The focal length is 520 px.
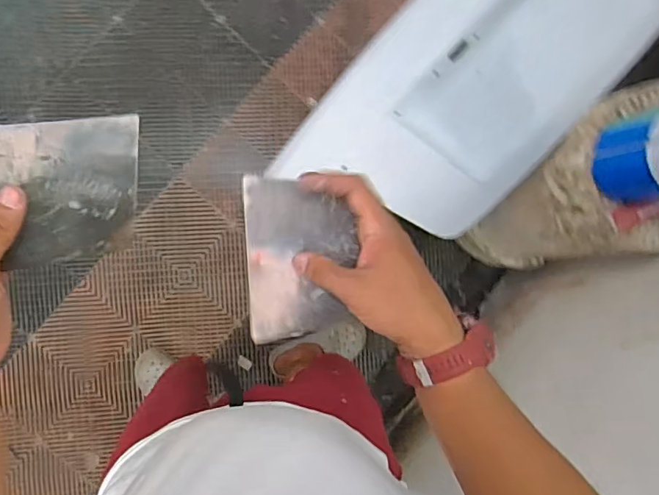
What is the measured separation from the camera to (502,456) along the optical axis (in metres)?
0.393

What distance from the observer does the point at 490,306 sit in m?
1.662

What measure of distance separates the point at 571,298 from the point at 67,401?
136.8 cm

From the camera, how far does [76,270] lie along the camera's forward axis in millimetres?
1323

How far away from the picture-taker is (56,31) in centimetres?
136.2

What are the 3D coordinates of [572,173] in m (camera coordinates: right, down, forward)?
(0.483, -0.144, 1.152)

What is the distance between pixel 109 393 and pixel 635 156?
1.307 metres

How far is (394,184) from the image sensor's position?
115.1cm

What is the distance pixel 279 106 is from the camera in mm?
1491

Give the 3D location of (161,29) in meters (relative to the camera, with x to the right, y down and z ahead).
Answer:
(-0.470, -0.595, 1.430)

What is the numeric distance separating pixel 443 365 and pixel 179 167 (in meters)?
1.180

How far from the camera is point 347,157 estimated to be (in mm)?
1121

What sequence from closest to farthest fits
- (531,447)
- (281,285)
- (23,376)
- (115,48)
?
(531,447) < (281,285) < (23,376) < (115,48)

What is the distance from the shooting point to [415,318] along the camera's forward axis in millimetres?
410

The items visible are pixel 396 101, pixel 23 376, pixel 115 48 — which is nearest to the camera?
pixel 396 101

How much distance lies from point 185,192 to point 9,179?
43.75 inches

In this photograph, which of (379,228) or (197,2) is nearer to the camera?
(379,228)

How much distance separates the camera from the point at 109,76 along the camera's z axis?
1.393 metres

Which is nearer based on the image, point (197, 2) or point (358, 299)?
point (358, 299)

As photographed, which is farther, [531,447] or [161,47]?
[161,47]

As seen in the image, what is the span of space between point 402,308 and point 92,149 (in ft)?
0.856

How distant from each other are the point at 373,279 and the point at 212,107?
3.877ft

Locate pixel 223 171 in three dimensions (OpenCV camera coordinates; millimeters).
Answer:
(-308, -211, 1459)
